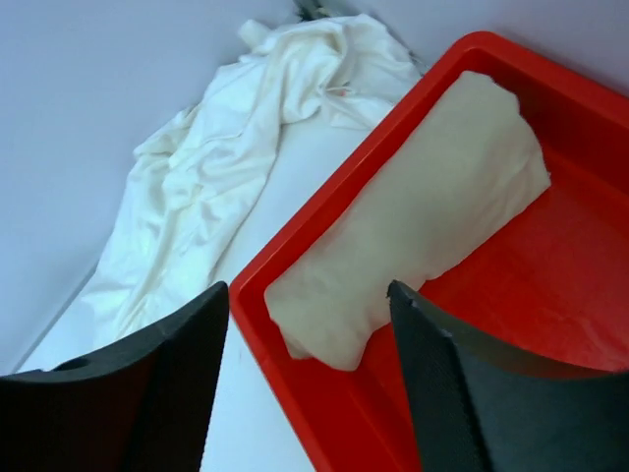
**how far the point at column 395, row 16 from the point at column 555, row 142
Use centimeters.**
~20.3 centimeters.

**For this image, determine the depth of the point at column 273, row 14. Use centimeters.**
~51.5 centimeters.

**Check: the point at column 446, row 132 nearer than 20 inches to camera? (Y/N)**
Y.

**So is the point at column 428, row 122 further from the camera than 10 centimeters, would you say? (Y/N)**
Y.

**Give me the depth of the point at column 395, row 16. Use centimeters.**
~37.9 centimeters.

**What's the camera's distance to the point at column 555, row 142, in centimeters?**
~28.0 centimeters.

